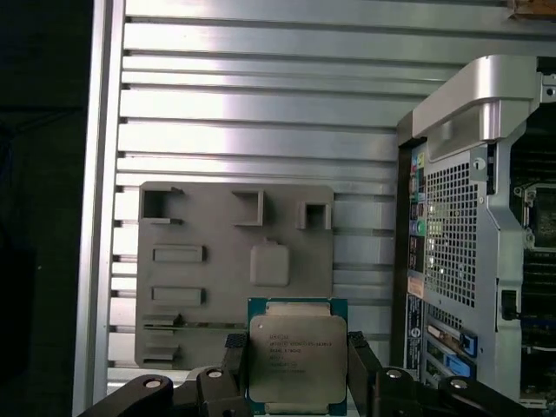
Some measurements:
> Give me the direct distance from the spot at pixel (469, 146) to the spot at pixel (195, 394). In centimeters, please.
Approximately 26.0 cm.
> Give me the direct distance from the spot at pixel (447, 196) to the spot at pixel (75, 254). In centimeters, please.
Approximately 128.6 cm.
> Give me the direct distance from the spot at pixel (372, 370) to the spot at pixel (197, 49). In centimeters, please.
Approximately 39.5 cm.
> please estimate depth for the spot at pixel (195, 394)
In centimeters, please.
Approximately 10.6 cm.
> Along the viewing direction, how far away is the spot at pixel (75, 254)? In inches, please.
Approximately 48.4 in.
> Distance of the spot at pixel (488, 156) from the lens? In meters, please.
Approximately 0.246 m.
